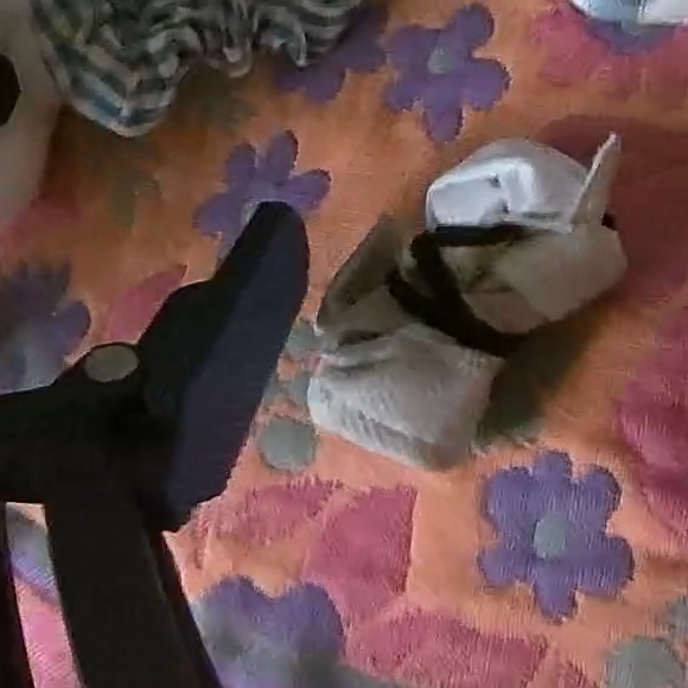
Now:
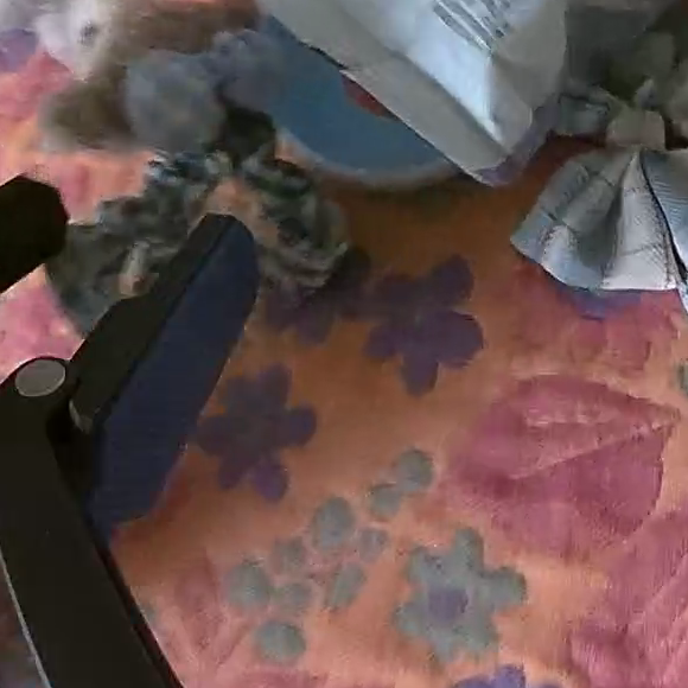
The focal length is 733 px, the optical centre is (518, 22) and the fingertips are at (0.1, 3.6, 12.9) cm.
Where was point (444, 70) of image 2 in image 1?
out of view
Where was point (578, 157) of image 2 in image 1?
out of view
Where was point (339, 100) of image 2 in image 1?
out of view
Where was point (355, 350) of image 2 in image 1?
[370, 103]
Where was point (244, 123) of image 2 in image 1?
out of view
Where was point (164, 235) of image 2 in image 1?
out of view
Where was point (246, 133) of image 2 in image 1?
out of view
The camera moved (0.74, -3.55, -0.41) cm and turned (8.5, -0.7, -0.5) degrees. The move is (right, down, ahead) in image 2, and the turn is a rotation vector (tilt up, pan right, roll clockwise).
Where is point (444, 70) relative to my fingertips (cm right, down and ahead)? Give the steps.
Same point in image 1: out of view, so can't triangulate
Depth by eye ≈ 12.6 cm
Right of the camera = (x - centre x) × depth / focal length = (444 - 518) × 12.6 / 733 = -1.3 cm
Down from the camera = (y - centre y) × depth / focal length = (70 - 22) × 12.6 / 733 = 0.8 cm
From the fingertips = (right, down, depth) - fingertips = (-1.3, 0.8, 12.6) - (0.1, 3.6, 12.9) = (-1.4, -2.8, -0.3) cm
Between the fingers? no
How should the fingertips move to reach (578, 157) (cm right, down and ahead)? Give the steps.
Same point in image 1: out of view, so can't triangulate
Depth by eye ≈ 16.1 cm
Right of the camera = (x - centre x) × depth / focal length = (578 - 518) × 16.1 / 733 = 1.3 cm
Down from the camera = (y - centre y) × depth / focal length = (157 - 22) × 16.1 / 733 = 3.0 cm
From the fingertips = (right, down, depth) - fingertips = (1.3, 3.0, 16.1) - (0.1, 3.6, 12.9) = (1.2, -0.6, 3.2) cm
Between the fingers? no
